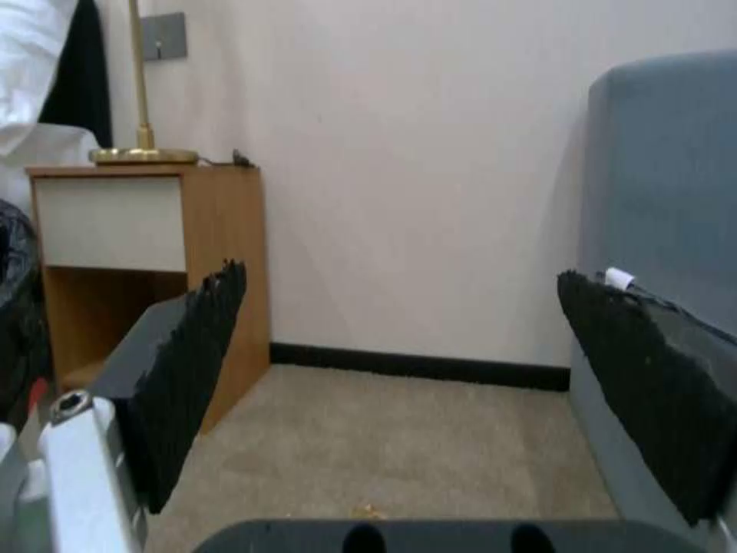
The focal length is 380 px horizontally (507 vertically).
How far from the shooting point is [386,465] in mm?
738

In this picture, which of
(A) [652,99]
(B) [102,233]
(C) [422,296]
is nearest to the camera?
(A) [652,99]

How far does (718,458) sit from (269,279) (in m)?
1.09

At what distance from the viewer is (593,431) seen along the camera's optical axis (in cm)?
74.0

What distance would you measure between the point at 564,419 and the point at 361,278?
561 mm

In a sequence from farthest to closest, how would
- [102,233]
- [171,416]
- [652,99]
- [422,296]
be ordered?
[422,296] → [102,233] → [652,99] → [171,416]

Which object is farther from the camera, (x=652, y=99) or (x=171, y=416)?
(x=652, y=99)

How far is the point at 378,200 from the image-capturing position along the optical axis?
1.00 meters

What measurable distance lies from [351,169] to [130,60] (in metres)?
0.71

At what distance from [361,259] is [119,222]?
0.56 m

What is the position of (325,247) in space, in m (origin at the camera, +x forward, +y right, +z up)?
(1.047, -0.122, 0.067)

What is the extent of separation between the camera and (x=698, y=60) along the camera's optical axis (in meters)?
0.68

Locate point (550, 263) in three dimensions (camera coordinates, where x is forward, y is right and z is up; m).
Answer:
(0.923, 0.450, 0.031)

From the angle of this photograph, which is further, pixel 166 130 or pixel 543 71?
pixel 166 130

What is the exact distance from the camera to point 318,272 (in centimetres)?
106.0

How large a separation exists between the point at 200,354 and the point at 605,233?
0.82 m

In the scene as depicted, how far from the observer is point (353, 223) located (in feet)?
3.35

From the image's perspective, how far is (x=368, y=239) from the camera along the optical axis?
1.02 meters

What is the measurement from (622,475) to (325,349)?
2.396 ft

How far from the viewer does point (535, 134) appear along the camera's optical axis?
2.914 ft

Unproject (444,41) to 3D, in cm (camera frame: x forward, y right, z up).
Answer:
(90.5, 18.3, 43.5)

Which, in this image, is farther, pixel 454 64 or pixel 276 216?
pixel 276 216

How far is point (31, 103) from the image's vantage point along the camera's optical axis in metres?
0.92
